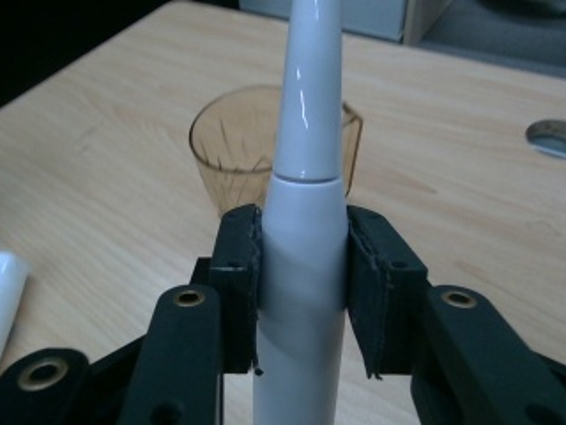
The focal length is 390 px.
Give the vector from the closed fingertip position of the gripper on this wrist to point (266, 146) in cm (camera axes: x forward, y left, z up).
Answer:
(16.8, 1.6, 5.5)

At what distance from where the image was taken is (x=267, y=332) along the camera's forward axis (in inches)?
3.76

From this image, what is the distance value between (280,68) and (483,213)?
26.9 centimetres

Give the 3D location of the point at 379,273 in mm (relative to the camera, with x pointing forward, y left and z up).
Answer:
(77, -19, -12)

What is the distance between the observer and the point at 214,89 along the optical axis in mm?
428

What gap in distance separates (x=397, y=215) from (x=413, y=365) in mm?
227

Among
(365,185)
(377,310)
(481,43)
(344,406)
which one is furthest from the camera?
(481,43)

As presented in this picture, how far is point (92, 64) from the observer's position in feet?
1.638

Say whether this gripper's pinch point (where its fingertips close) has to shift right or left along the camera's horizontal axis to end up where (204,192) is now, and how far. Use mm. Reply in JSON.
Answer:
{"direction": "left", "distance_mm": 72}

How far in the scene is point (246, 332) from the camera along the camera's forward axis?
76 mm

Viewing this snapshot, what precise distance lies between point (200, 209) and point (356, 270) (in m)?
0.245

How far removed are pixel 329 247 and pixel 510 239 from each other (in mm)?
235

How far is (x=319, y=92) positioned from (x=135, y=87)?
0.429 meters

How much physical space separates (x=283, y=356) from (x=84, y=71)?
1.709ft

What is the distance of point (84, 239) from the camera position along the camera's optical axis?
0.313m

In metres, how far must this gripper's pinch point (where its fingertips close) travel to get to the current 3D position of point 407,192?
0.217

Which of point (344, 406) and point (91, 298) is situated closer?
point (344, 406)

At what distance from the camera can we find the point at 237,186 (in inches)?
8.18

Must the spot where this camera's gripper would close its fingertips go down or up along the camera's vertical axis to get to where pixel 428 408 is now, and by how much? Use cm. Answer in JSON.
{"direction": "down", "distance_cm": 2.8}

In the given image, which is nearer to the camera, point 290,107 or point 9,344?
point 290,107

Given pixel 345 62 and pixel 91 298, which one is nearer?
pixel 91 298

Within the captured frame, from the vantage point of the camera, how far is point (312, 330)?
9.3 cm

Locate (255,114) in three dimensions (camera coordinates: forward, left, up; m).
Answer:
(0.257, 0.019, 0.066)

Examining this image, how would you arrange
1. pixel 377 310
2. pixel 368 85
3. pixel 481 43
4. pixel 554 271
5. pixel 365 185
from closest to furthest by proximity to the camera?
pixel 377 310 < pixel 554 271 < pixel 365 185 < pixel 368 85 < pixel 481 43

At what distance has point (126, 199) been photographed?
1.104 feet

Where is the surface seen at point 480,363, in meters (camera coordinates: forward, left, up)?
(0.055, -0.028, -0.021)

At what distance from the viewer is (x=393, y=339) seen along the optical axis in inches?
3.04
